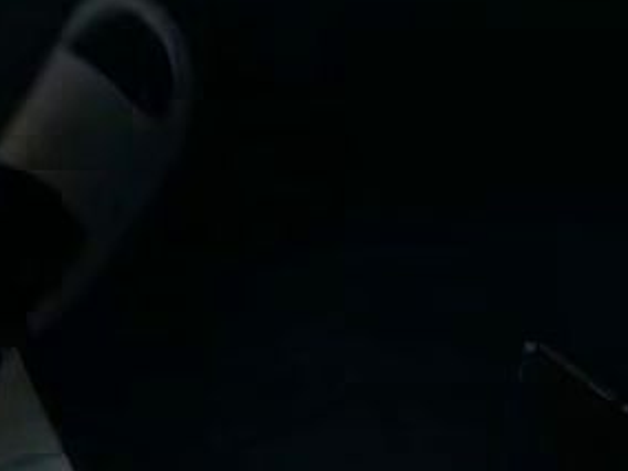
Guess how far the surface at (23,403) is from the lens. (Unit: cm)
62.8
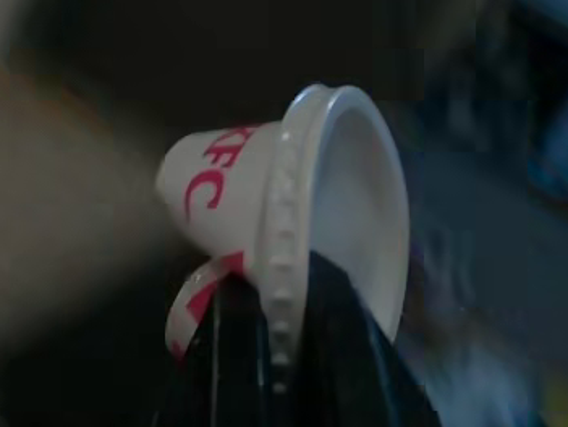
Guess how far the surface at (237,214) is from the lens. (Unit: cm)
10.2
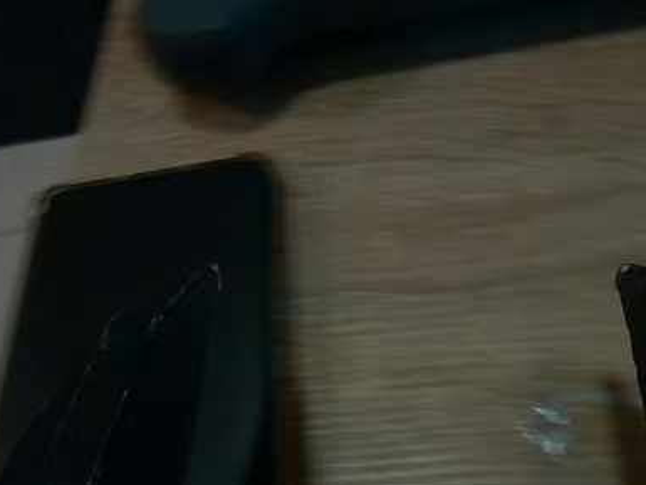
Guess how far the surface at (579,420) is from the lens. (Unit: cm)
14.0
